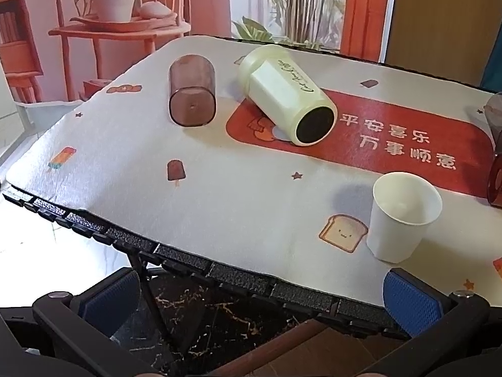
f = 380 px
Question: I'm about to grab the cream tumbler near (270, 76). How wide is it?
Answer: 71 mm

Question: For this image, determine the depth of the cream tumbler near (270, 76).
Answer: 464 mm

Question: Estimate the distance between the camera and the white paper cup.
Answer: 341 mm

